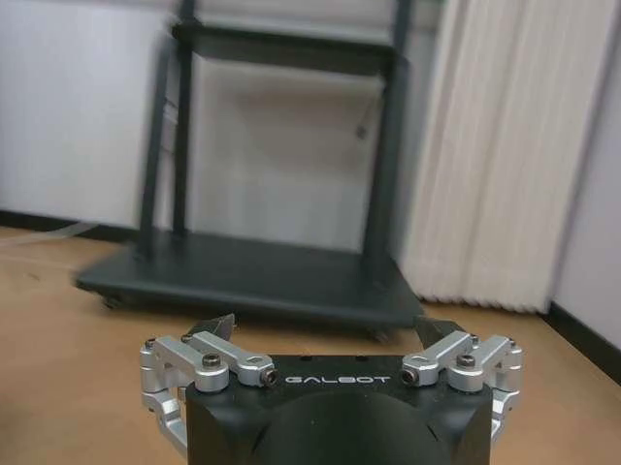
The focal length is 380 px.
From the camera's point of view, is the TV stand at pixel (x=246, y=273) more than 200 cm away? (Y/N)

N

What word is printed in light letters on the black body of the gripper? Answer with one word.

GALBOT

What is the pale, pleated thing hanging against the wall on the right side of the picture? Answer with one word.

curtain

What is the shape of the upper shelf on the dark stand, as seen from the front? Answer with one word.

rectangular

